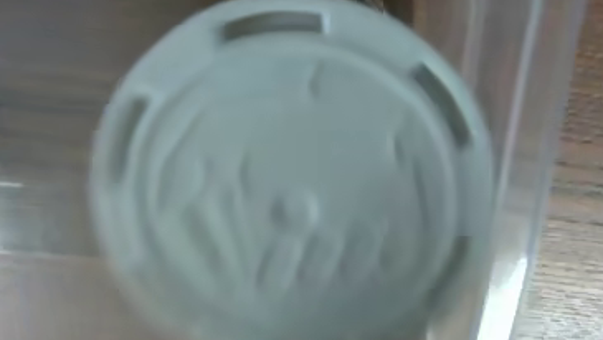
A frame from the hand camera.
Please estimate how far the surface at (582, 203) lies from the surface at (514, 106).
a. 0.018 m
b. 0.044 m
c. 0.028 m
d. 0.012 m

b. 0.044 m

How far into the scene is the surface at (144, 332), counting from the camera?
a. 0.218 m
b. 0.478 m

a. 0.218 m

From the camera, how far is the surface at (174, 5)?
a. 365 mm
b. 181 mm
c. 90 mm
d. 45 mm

b. 181 mm

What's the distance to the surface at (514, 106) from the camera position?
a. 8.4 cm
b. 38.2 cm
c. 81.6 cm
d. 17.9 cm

d. 17.9 cm

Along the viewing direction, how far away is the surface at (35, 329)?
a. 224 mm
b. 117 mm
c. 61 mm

a. 224 mm

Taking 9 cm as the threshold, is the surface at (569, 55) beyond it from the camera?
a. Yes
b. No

a. Yes

